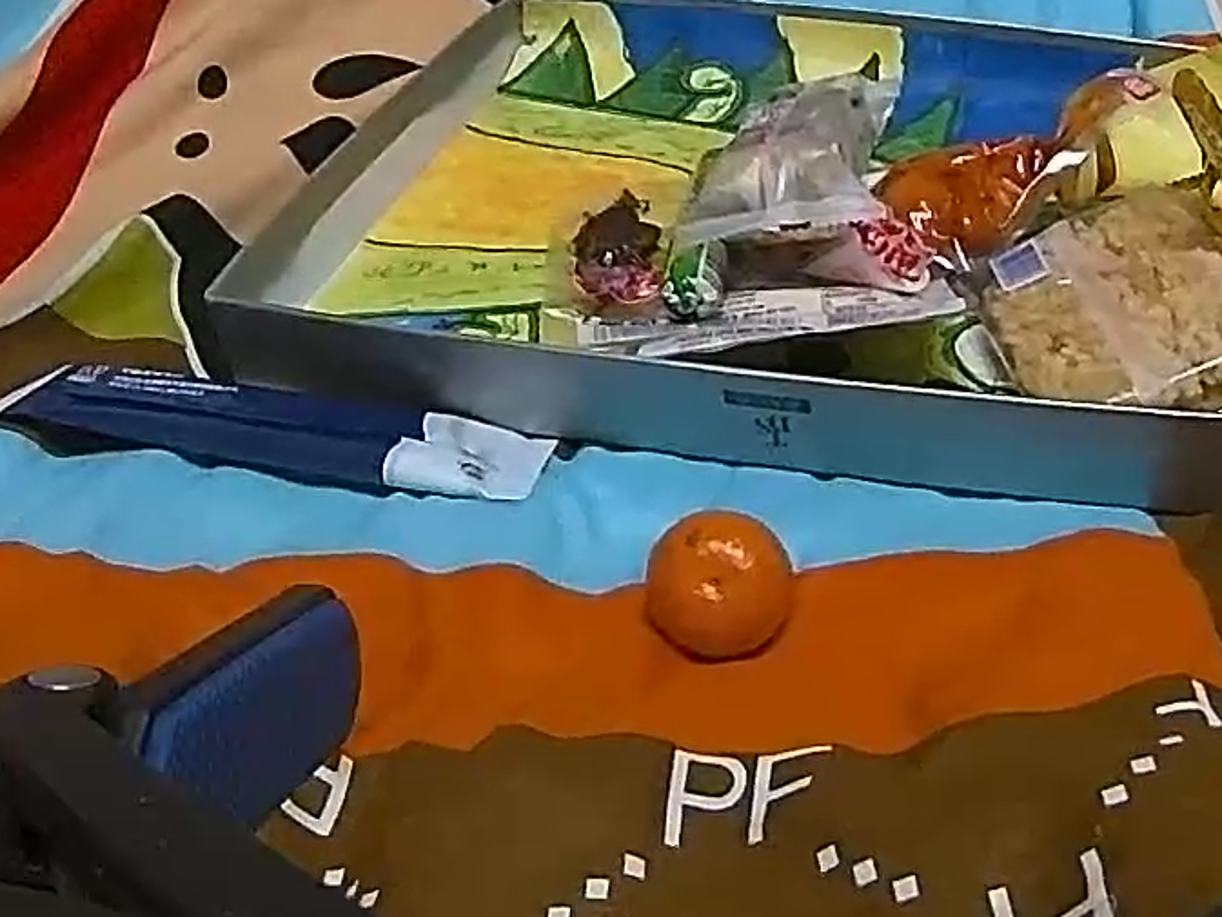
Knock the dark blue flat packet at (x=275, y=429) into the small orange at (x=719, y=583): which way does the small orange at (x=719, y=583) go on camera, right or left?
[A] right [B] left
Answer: [A] right
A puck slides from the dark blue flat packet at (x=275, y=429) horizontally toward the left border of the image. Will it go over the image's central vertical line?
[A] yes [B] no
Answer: [B] no
